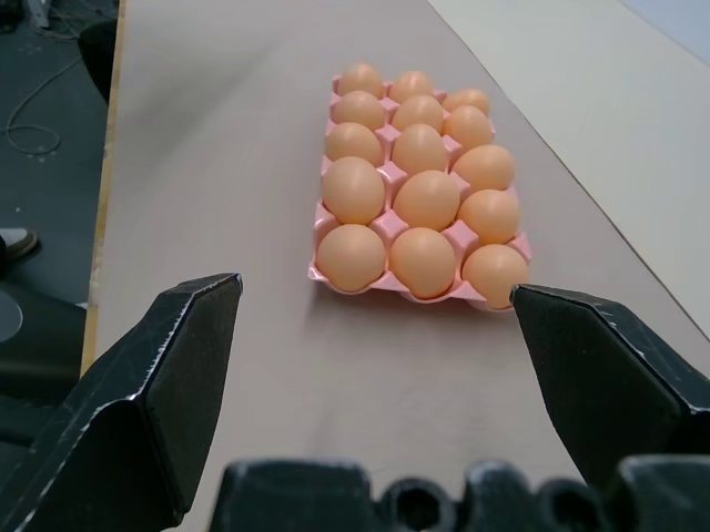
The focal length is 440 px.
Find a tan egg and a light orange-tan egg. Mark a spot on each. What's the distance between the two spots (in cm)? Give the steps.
Tan egg: at (494, 268), depth ≈ 25.1 cm
Light orange-tan egg: at (423, 259), depth ≈ 24.6 cm
Difference in the image plane ≈ 4.2 cm
Depth difference = 25.1 - 24.6 = 0.5 cm
Total distance = √(difference in the image plane² + depth difference²) = √(4.2² + 0.5²) = 4.2 cm
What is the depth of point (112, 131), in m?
0.342
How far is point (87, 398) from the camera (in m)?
0.056
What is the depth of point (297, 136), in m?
0.370
